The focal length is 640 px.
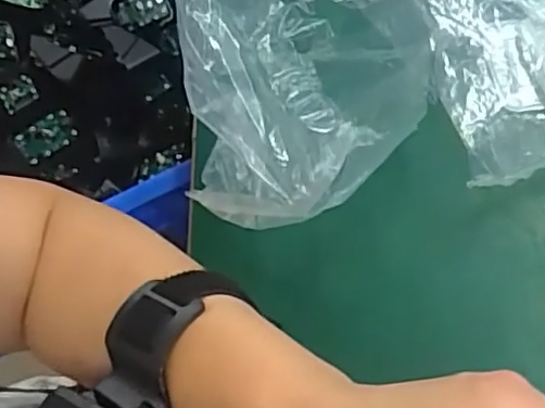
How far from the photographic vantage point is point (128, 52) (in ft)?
2.008

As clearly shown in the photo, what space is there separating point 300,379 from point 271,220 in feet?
0.290

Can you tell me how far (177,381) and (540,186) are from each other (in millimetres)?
214

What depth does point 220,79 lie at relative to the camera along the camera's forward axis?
317 millimetres

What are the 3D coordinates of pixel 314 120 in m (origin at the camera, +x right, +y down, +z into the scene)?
(0.019, -0.038, 0.291)

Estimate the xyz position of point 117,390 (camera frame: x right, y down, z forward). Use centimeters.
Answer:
(-6.2, 7.5, 28.4)

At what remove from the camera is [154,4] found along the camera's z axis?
24.67 inches

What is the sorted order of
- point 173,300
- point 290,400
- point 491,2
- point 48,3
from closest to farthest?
point 290,400
point 173,300
point 491,2
point 48,3

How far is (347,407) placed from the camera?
0.227 metres

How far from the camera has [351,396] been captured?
9.13 inches

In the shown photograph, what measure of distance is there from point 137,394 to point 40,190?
11.9cm

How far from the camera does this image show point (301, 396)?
23.9cm

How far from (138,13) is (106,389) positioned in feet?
1.465

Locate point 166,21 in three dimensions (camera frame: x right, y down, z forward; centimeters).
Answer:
(-10.3, -18.1, 63.5)

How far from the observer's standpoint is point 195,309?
275 mm

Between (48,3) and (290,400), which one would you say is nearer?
(290,400)

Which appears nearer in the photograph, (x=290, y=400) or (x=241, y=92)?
(x=290, y=400)

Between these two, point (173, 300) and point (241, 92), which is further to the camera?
point (241, 92)

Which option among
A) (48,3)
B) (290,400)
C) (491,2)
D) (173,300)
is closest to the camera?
(290,400)

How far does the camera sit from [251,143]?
31.2 cm

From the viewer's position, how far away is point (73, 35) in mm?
654

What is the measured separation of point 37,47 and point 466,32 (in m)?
0.452

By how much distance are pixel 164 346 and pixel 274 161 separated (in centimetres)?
9.4
